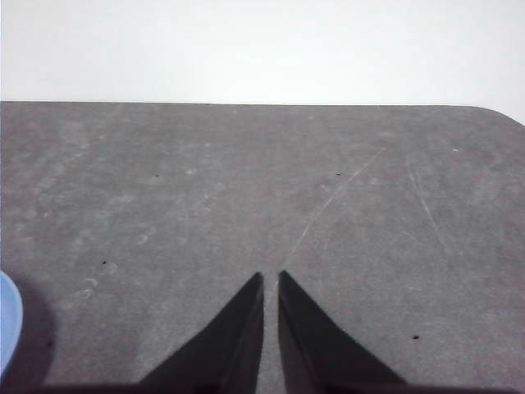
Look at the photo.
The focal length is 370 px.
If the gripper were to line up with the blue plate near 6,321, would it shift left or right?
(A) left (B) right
A
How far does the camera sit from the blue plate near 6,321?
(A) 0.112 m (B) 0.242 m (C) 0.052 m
B
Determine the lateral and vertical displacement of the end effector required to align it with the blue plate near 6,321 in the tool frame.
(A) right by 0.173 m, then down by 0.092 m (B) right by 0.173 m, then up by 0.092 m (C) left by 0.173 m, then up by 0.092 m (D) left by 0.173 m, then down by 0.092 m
D
